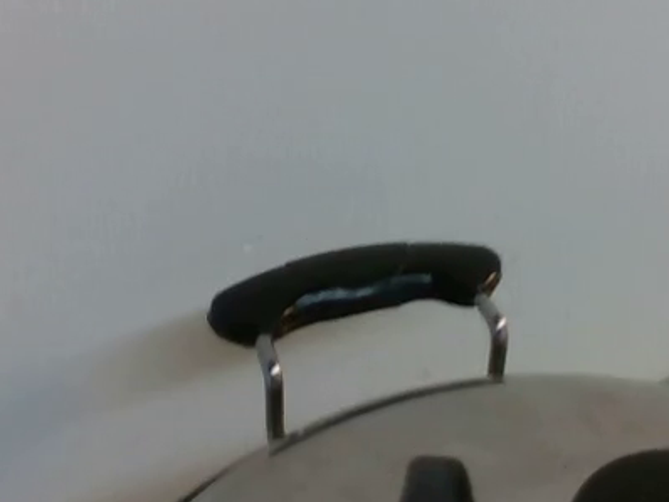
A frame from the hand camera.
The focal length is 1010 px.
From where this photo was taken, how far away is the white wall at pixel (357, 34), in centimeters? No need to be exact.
29 cm
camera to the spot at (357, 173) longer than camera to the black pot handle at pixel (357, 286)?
Yes
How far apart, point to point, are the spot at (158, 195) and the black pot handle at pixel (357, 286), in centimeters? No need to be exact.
6 cm
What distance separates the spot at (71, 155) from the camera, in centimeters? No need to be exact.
27 cm
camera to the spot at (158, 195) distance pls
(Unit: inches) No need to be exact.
11 in
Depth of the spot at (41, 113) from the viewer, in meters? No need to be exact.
0.26 m
